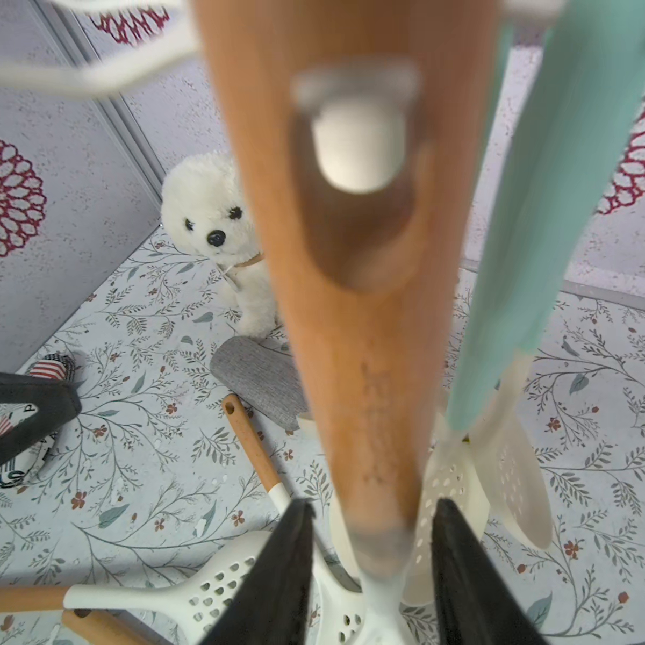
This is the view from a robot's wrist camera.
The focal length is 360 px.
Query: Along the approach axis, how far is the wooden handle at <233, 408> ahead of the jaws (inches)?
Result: 11.4
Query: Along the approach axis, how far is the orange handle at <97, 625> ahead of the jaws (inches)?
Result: 4.5
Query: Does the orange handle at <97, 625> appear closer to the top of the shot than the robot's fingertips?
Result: no
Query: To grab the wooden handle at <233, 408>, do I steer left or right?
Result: left
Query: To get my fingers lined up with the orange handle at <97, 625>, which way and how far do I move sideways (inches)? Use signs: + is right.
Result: -10.1
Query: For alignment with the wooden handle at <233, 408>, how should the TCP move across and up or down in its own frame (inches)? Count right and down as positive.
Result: -6.9, 8.2
